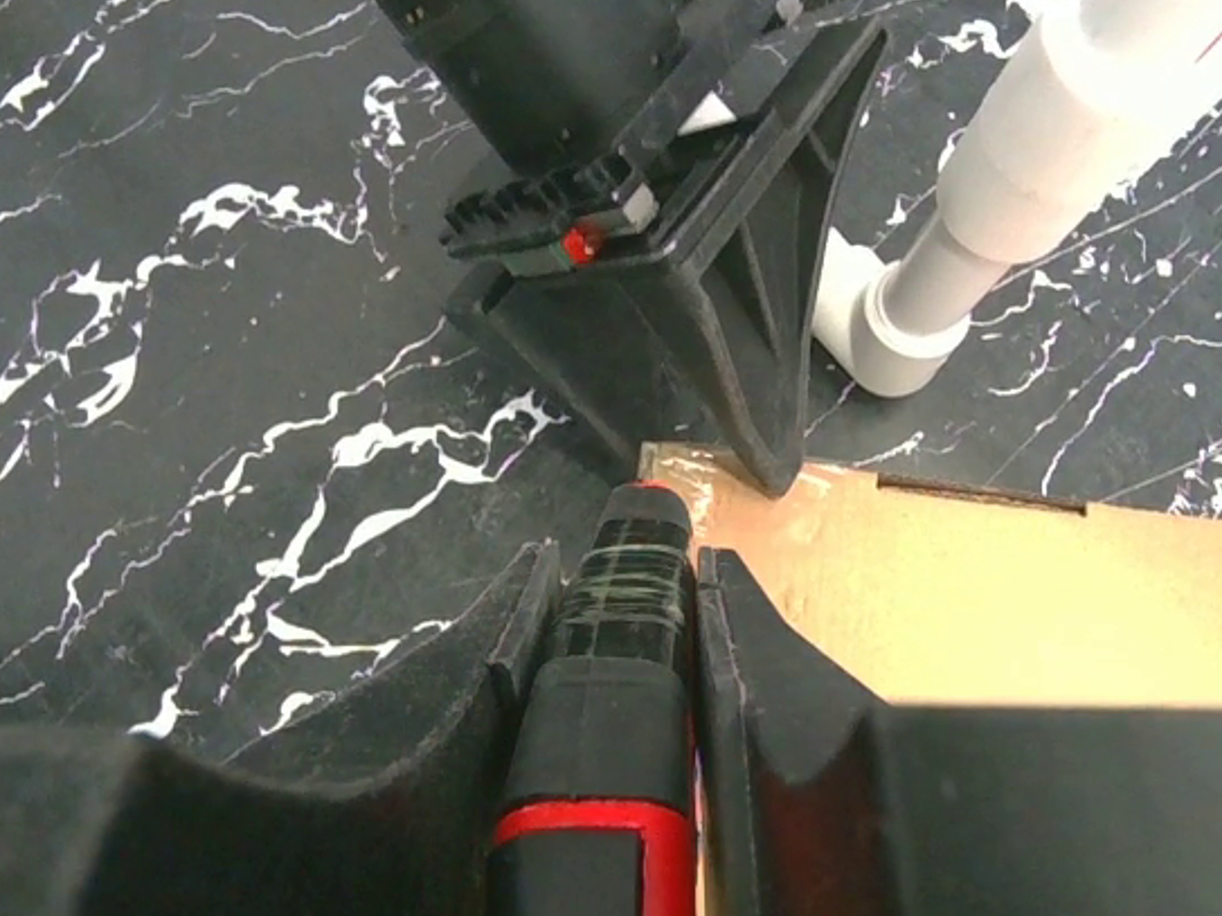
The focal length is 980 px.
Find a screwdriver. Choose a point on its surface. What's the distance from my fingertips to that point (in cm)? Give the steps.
Where the fingertips would meet: pixel (627, 569), depth ≈ 14.9 cm
Screwdriver: pixel (595, 838), depth ≈ 8.9 cm
Ahead = object depth − fingertip depth = 8.9 − 14.9 = -6.0 cm
Right of the fingertips ≈ 0.0 cm
Down from the fingertips ≈ 1.8 cm
Total distance = √(ahead² + right² + down²) = √((-6.0)² + 0.0² + 1.8²) = 6.3 cm
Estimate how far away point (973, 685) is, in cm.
25.4
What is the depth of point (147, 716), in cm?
30.0
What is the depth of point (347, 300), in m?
0.343
